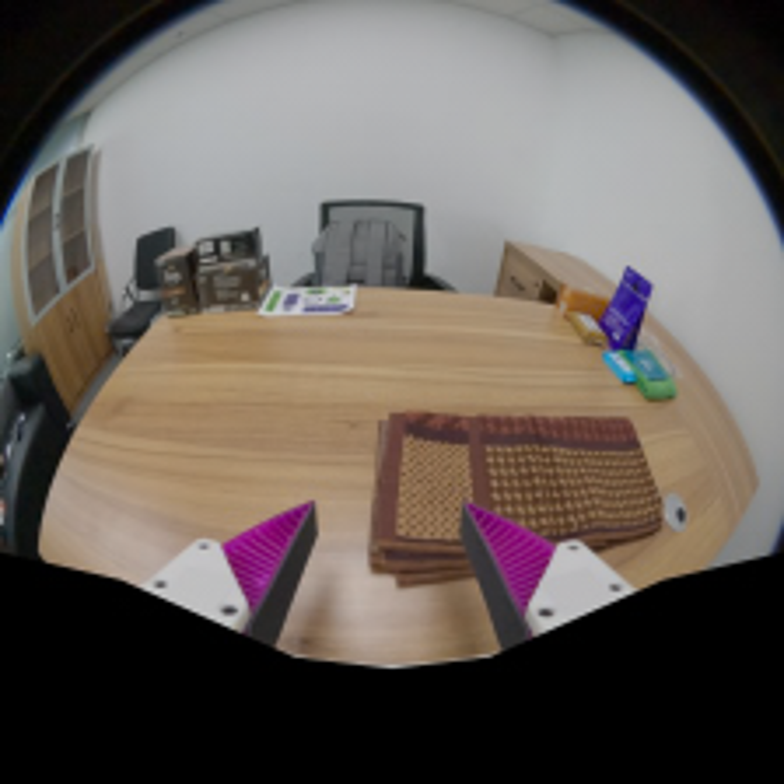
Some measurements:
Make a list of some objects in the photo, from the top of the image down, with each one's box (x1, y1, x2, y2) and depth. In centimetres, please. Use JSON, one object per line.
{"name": "black chair", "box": [294, 200, 455, 290], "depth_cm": 106.1}
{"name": "gray backpack", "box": [312, 220, 406, 287], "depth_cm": 96.7}
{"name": "wooden cabinet", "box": [494, 242, 584, 304], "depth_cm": 100.4}
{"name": "brown cardboard box", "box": [158, 245, 200, 315], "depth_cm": 47.7}
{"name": "brown cardboard box", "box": [196, 256, 270, 312], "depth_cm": 52.7}
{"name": "purple snack bag", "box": [598, 266, 651, 350], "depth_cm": 53.9}
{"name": "orange box", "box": [556, 287, 609, 322], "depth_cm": 63.4}
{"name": "white printed paper", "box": [259, 287, 357, 315], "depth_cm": 61.0}
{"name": "blue packet", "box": [602, 350, 637, 385], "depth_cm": 48.1}
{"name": "brown checkered cloth", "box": [371, 413, 662, 584], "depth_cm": 28.7}

